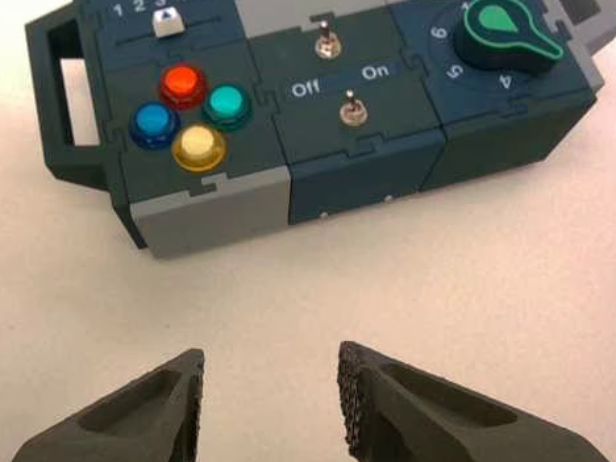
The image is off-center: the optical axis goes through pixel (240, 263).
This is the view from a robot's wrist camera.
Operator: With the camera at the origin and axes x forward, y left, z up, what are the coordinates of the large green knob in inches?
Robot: (13.1, -6.1, 5.2)
